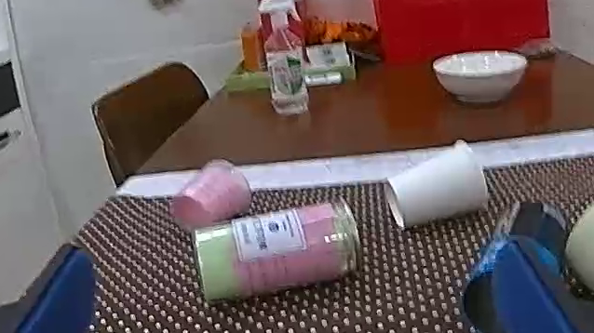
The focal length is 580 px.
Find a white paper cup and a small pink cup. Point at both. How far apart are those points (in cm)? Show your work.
White paper cup: at (450, 185), depth ≈ 53.9 cm
Small pink cup: at (217, 193), depth ≈ 60.1 cm
Offset in the image plane ≈ 23.4 cm
Depth offset = 60.1 − 53.9 = 6.2 cm
Distance = √(offset in the image plane² + depth offset²) = √(23.4² + 6.2²) = 24.2 cm
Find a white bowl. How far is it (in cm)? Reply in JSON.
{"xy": [470, 75], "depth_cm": 91.7}
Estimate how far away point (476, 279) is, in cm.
36.8
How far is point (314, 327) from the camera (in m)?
0.42
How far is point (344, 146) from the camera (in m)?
0.83
